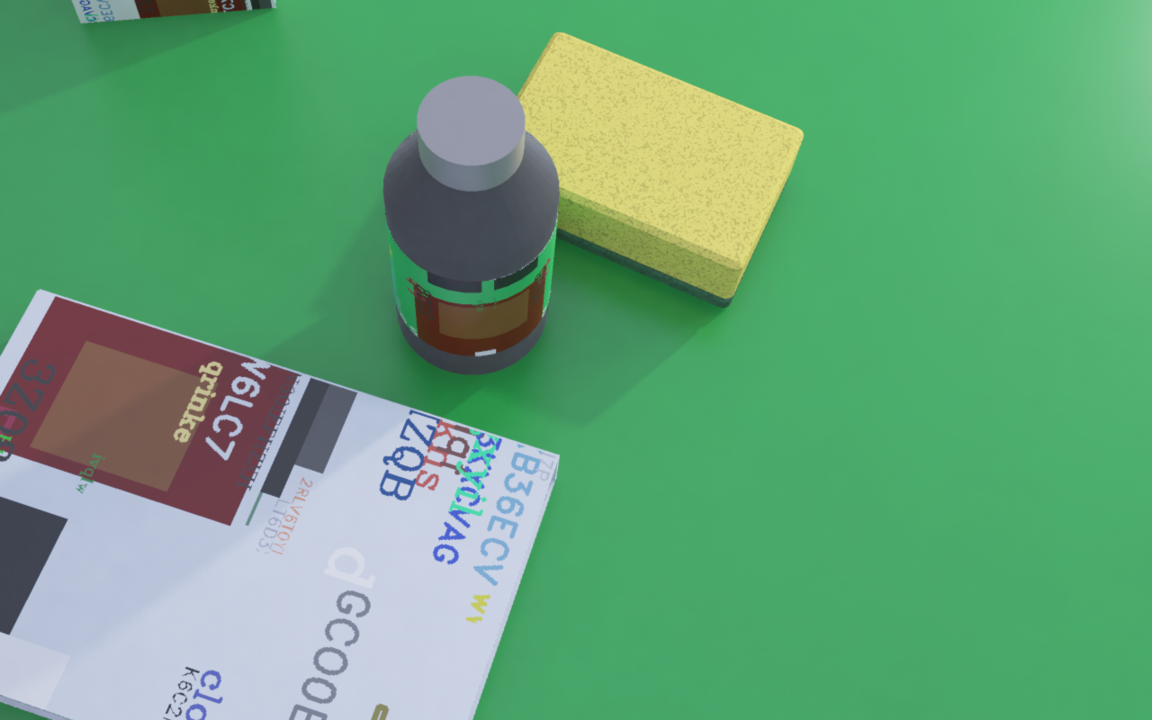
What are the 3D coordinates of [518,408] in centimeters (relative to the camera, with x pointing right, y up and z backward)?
(-1.9, -1.6, -47.3)

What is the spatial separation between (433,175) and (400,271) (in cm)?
4.9

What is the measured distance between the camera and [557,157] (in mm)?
480

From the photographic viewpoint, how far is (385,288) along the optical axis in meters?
0.489

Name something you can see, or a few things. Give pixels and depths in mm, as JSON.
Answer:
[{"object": "bottle", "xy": [472, 229], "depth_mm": 401}]

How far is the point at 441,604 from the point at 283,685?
51 millimetres

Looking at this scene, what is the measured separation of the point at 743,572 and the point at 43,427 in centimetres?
22.6

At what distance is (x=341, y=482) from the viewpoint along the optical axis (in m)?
0.436

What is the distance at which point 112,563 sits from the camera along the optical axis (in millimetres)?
420

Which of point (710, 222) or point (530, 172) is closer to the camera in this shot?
point (530, 172)

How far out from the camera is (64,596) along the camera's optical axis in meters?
0.415

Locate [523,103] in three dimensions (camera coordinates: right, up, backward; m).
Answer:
(-0.018, 0.089, -0.489)

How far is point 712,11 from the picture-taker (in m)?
0.551

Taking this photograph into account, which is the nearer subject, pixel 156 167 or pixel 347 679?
pixel 347 679

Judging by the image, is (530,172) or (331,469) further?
(331,469)

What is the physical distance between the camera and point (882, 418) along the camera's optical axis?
48.0 centimetres

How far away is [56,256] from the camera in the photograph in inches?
19.14

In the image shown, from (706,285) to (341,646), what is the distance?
0.571 ft
